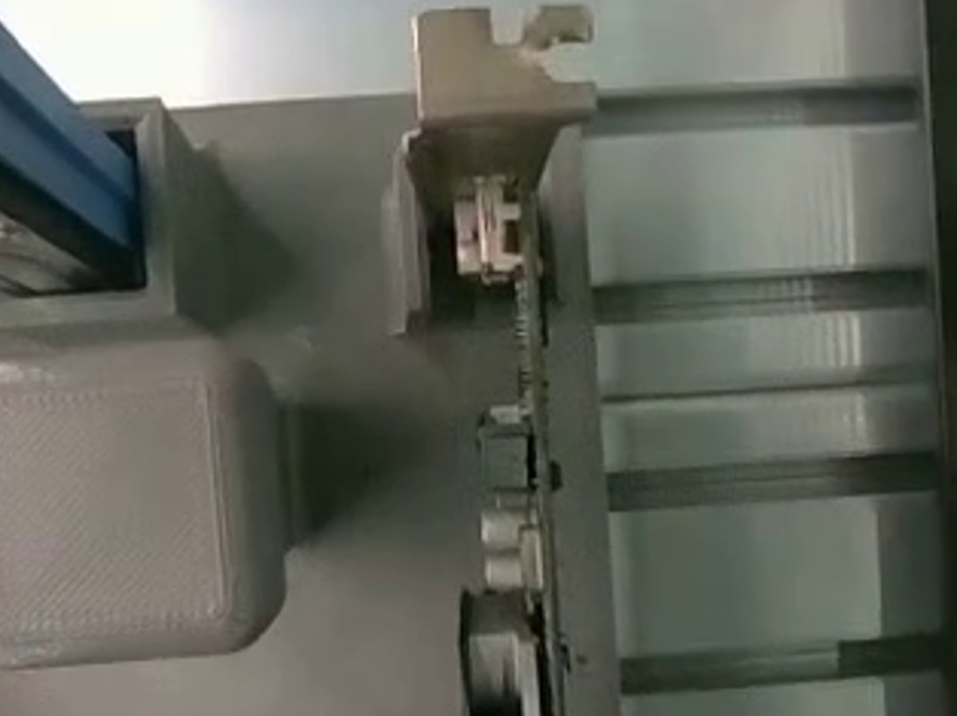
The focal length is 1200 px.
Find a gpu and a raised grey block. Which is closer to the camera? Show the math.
Gpu: pixel (537, 616), depth ≈ 17.6 cm
Raised grey block: pixel (114, 504), depth ≈ 10.7 cm
Compare the depths: 10.7 < 17.6
Closer to the camera: raised grey block
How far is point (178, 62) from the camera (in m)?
0.250
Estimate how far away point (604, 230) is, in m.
0.255
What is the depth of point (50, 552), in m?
0.108
